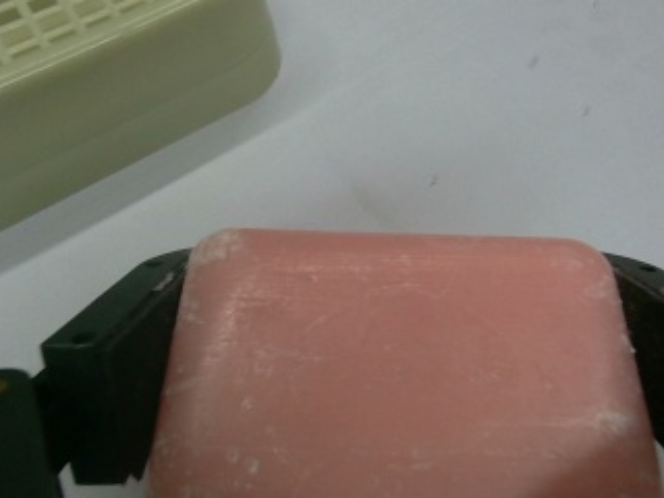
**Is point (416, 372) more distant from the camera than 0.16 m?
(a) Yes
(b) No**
b

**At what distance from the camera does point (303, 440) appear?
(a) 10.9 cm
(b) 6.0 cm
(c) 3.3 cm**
b

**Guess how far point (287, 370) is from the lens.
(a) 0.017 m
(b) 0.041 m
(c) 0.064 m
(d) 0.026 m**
c

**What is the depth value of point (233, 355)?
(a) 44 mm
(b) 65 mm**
b

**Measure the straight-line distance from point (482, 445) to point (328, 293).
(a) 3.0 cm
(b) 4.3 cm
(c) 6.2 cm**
a

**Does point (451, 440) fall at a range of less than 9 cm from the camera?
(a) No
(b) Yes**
b

